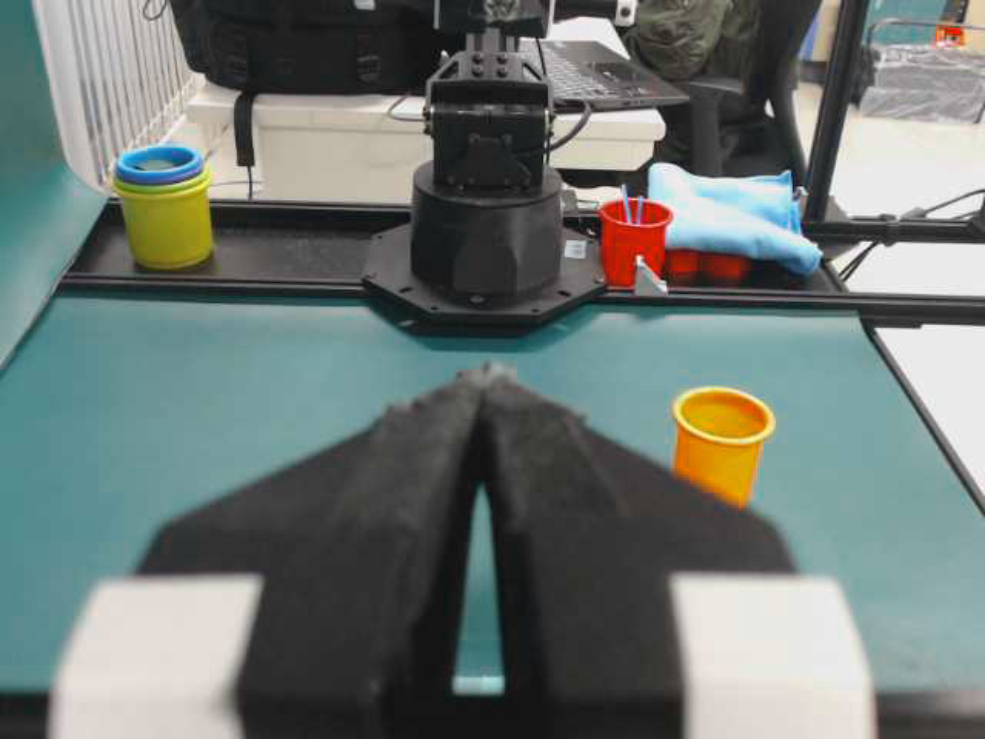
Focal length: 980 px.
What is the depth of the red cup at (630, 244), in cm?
84.2
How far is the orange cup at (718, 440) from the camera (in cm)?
56.6
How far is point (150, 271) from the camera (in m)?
0.869
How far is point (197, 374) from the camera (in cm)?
72.6
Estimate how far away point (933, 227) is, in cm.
95.1
